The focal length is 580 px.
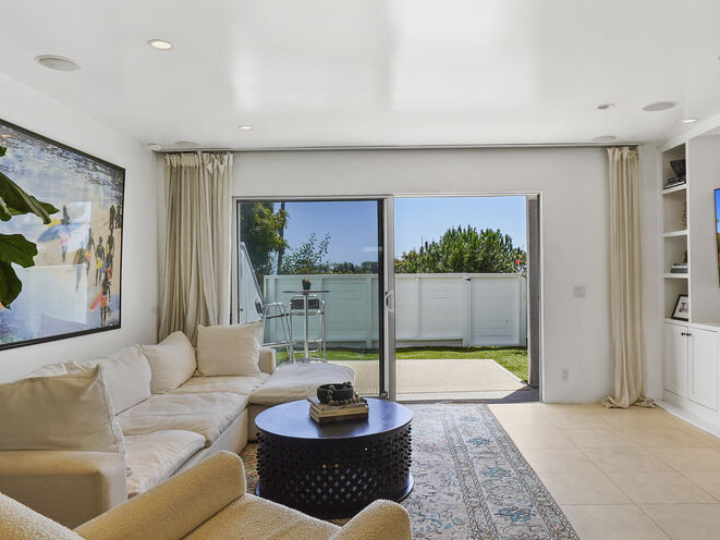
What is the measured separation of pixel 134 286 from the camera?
5057mm

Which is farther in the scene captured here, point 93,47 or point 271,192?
point 271,192

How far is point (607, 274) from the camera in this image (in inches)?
211

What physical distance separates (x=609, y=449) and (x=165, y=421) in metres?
3.00

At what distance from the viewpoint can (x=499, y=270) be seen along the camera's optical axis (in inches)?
369

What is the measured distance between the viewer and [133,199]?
5034 millimetres

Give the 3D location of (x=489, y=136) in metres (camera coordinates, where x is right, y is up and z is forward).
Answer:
(1.14, 1.16, 4.96)

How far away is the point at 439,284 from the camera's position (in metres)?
9.11

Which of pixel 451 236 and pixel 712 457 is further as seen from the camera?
pixel 451 236

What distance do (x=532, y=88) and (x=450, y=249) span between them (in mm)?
5890

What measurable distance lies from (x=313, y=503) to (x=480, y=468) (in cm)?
123

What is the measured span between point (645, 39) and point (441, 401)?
12.6ft

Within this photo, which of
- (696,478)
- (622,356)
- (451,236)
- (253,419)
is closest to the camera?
(696,478)

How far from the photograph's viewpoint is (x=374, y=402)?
12.2 ft

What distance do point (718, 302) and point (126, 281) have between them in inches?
193

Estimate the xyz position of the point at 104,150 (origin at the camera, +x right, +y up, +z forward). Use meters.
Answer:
(-1.93, 0.91, 4.52)

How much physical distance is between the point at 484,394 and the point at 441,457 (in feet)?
6.94

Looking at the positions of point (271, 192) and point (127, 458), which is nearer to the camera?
point (127, 458)

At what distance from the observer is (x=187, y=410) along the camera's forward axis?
3744 millimetres

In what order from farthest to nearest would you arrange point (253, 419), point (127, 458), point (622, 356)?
point (622, 356), point (253, 419), point (127, 458)

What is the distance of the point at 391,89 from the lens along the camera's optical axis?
363 cm

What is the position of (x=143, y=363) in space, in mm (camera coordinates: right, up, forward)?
(-1503, -649, 4172)

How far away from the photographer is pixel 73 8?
2.55 metres
